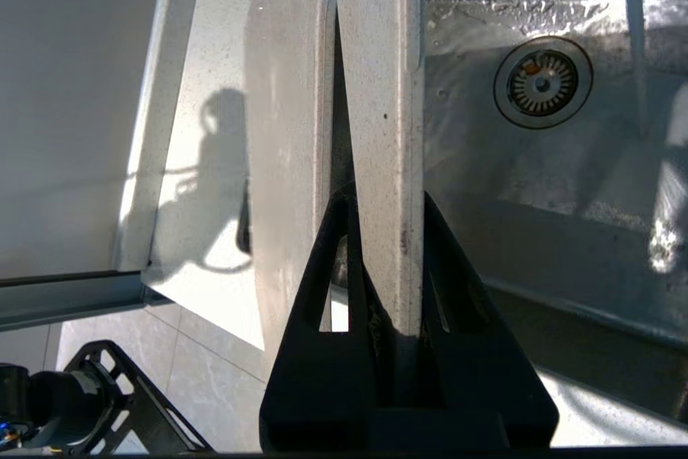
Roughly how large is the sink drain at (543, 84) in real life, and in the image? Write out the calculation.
Real size ≈ 11.4 cm
Edge pixels: (543, 38), (543, 128)
Apparent size = 128 − 38 = 90 px
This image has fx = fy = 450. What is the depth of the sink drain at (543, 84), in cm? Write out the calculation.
Distance = focal length × real size / apparent size = 450 × 11.4 / 90 = 57.0 cm
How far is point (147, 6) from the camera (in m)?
0.58
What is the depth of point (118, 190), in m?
0.60
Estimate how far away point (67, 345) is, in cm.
188.3
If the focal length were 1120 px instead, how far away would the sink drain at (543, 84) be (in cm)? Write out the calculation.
Distance = focal length × real size / apparent size = 1120 × 11.4 / 90 = 141.9 cm
